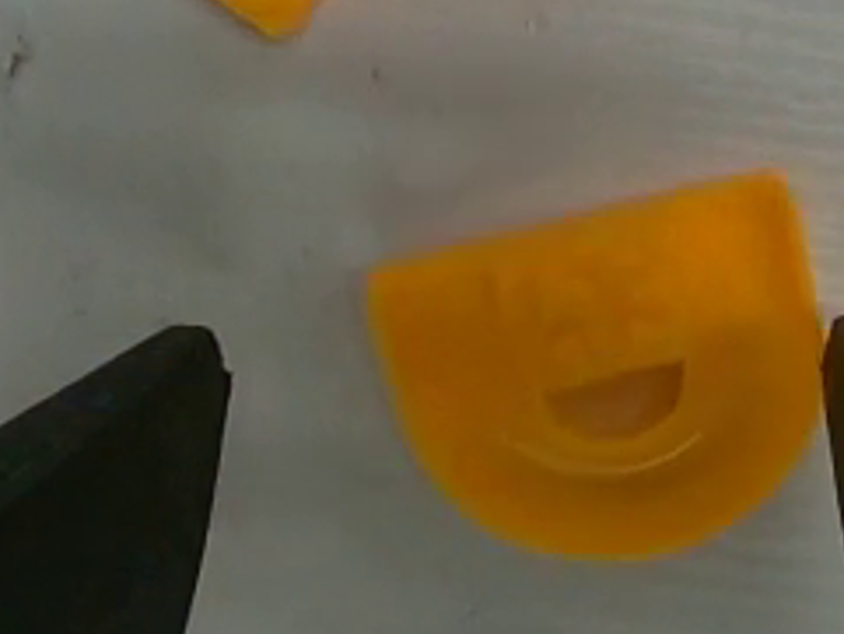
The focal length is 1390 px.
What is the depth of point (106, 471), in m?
0.111
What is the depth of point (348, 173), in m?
0.159
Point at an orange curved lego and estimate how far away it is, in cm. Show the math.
Position in the image: (607, 373)
Endpoints: (571, 218), (657, 554)
Size in the image = sqrt((657 - 571)**2 + (554 - 218)**2) = 347 px
Actual size ~ 4.2 cm
Depth = focal length * actual size / size in the image = 1390 * 4.2 / 347 = 16.8 cm
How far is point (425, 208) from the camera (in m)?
0.159
